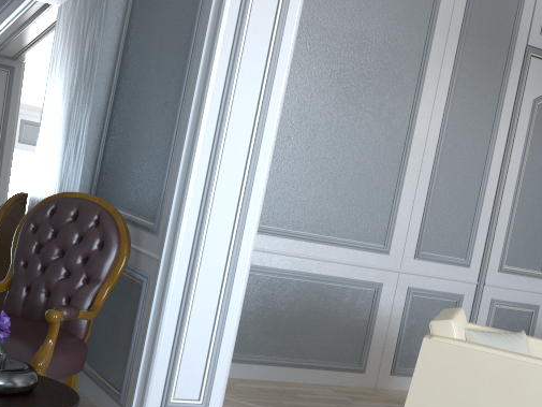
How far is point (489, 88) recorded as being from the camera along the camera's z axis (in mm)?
5382

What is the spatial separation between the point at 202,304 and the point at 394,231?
191 cm

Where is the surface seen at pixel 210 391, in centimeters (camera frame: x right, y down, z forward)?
(-23, 71, 359)

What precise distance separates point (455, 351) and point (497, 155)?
2076mm

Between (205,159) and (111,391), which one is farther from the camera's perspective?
(111,391)

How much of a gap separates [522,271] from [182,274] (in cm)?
285

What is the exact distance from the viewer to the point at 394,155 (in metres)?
5.12

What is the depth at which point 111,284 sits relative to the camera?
3.60 meters

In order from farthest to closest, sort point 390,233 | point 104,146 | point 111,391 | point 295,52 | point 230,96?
point 390,233 → point 295,52 → point 104,146 → point 111,391 → point 230,96

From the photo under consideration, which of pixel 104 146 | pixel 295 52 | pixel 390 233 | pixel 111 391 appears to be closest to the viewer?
pixel 111 391

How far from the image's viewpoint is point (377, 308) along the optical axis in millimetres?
5186

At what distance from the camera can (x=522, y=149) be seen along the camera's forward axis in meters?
5.56

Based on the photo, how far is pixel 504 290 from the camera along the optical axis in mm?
5632

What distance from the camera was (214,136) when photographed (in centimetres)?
347

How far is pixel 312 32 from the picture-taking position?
479 cm

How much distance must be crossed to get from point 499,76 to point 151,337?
9.38 ft

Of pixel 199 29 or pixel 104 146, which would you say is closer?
pixel 199 29

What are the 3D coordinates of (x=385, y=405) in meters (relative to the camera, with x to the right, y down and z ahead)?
(0.59, 1.03, 4.88)

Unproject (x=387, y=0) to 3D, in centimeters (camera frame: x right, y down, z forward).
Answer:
(61, -106, 498)

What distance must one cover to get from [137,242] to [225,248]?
40 centimetres

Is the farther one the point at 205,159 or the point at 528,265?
the point at 528,265

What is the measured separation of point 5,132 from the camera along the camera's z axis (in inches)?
157

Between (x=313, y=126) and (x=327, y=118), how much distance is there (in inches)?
3.5
